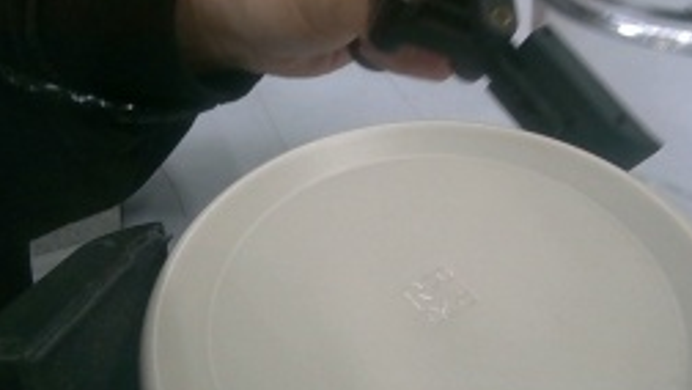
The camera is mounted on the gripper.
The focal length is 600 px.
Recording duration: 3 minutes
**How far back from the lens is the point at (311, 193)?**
~0.091 meters

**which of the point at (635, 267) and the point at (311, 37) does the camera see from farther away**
The point at (311, 37)

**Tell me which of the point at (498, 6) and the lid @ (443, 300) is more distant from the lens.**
The point at (498, 6)

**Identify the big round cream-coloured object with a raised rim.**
It looks like a plastic lid or a shallow round tray.

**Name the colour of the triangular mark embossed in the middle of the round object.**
The mark is square-shaped, not triangular, and cream-coloured.

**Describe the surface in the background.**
It is a pale, whitish surface with faint lines across it.

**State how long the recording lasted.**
The recording lasted 3 minutes.

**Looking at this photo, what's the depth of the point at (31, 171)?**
~0.276 meters

